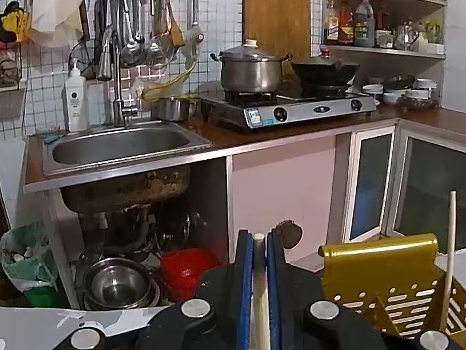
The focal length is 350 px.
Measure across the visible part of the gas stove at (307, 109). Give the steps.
Actual span ≈ 75.0 cm
Endpoints: (201, 109), (372, 110)
Span in pixels = √((372 − 201)² + (110 − 109)²) = 171 px
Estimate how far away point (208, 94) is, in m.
1.49
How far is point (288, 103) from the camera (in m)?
1.31
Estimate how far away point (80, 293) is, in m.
1.05
